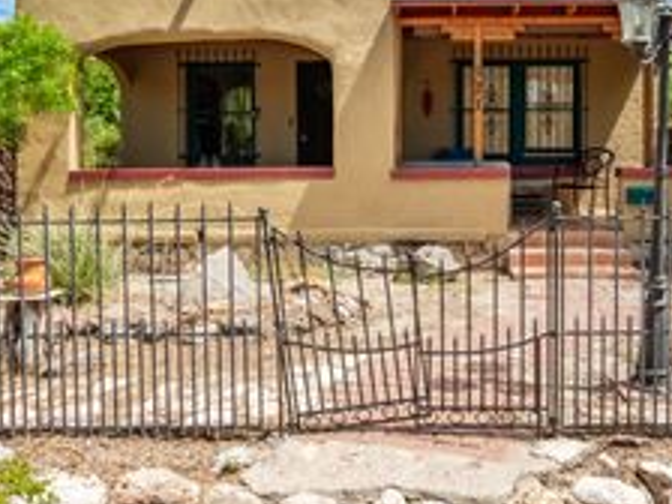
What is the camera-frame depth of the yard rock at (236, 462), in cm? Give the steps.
Opposite edges: (210, 468), (256, 453)
Physical size across the line of sight ≈ 24.8 cm
Apparent size = √((256 − 210)² + (468 − 453)²) = 48 px
Focal length ≈ 710 px
Distance from the camera = focal length × physical size / apparent size = 710 × 24.8 / 48 = 366.8 cm
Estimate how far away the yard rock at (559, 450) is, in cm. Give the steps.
Opposite edges: (530, 450), (596, 450)
Physical size across the line of sight ≈ 34.3 cm
Apparent size = 596 − 530 = 66 px
Distance from the camera = focal length × physical size / apparent size = 710 × 34.3 / 66 = 369.0 cm
